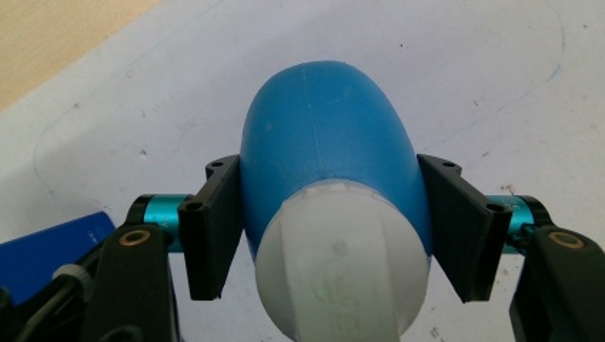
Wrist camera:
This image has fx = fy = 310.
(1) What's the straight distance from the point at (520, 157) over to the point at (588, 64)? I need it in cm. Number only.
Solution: 7.9
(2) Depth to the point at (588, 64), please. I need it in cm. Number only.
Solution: 22.2
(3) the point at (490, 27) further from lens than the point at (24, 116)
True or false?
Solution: false
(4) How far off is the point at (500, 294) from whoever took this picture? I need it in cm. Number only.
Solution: 24.6
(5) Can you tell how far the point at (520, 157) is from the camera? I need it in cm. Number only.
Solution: 23.3
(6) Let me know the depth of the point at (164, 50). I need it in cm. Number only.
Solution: 24.6
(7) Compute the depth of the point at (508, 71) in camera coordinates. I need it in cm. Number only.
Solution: 22.7
